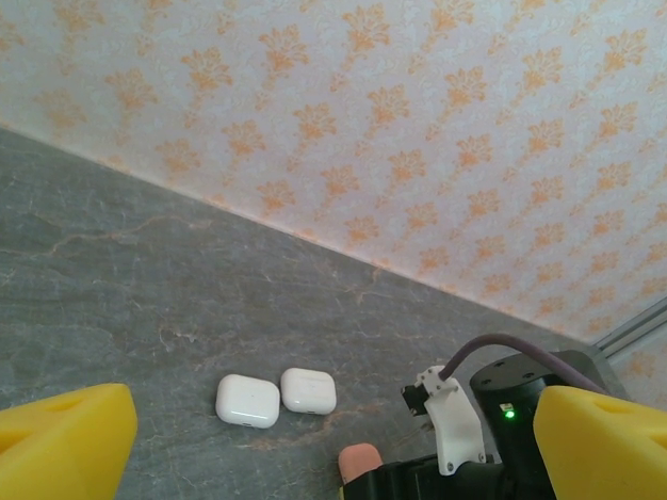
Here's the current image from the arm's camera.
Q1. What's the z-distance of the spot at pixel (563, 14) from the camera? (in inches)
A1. Approximately 18.5 in.

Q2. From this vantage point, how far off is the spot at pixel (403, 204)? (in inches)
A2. Close to 24.8 in.

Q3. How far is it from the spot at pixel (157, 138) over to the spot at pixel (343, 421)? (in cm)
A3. Just about 41.5 cm.

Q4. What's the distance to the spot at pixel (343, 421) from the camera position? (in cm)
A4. 44.0 cm or so.

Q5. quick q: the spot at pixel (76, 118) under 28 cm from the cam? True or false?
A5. False

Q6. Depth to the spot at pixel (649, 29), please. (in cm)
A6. The depth is 48.5 cm.

